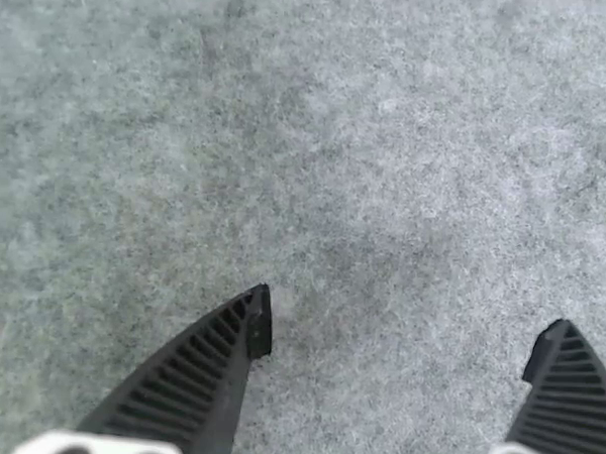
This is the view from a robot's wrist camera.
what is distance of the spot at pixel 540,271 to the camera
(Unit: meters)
0.185 meters
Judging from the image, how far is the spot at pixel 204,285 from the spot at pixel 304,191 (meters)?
0.048 meters
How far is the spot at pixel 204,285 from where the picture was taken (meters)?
0.148 meters
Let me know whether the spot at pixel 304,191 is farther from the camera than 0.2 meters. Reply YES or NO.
NO
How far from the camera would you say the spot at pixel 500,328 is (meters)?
0.175 meters
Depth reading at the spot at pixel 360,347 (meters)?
0.159 meters
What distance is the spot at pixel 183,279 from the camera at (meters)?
0.146 meters
